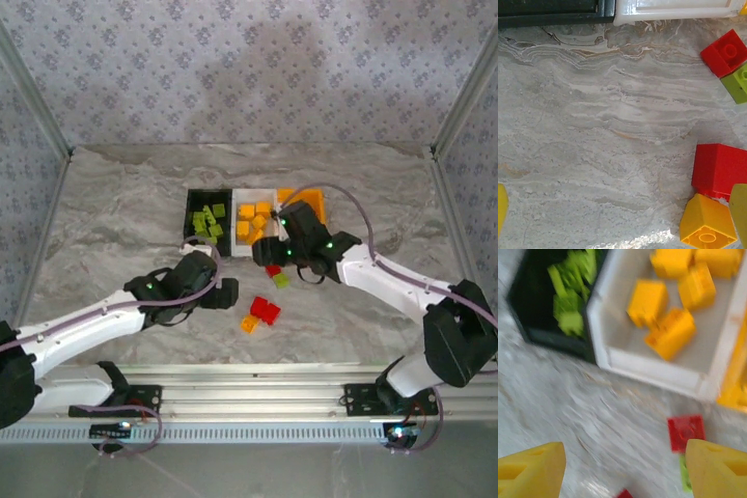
I need to move sideways to line up with the black bin located at (527, 1), and the move is 7 centimetres left.
Looking down the gripper's axis, the fingertips are behind the black bin located at (527, 1) by 11 centimetres.
The sideways correction needed to align the end effector with the white bin located at (680, 1) is 5 centimetres right.
